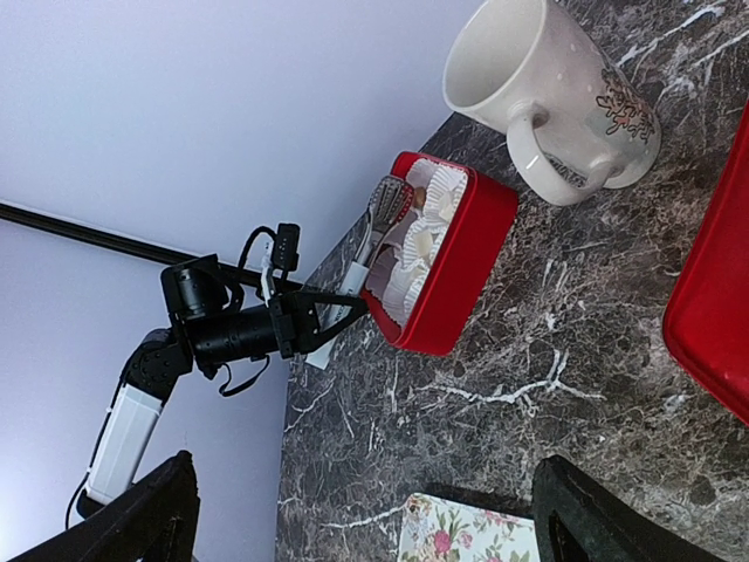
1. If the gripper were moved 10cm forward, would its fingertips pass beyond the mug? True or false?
false
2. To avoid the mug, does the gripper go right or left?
left
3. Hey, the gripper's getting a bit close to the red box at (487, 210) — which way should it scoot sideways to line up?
right
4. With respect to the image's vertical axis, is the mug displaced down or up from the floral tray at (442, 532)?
up
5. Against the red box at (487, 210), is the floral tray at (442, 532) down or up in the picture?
down
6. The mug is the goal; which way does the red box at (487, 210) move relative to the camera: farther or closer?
closer
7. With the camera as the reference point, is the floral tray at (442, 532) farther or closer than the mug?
farther
